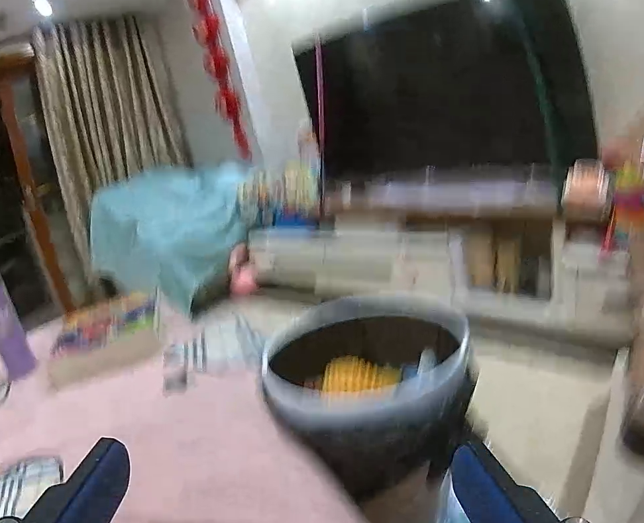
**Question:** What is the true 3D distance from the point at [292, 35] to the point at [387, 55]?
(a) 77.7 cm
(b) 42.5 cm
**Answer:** a

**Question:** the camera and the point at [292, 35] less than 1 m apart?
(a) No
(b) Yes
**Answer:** a

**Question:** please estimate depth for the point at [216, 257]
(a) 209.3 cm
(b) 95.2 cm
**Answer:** a

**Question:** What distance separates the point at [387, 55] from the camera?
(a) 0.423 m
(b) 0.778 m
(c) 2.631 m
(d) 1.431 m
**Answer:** d

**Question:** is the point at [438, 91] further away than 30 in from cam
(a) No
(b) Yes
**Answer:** b

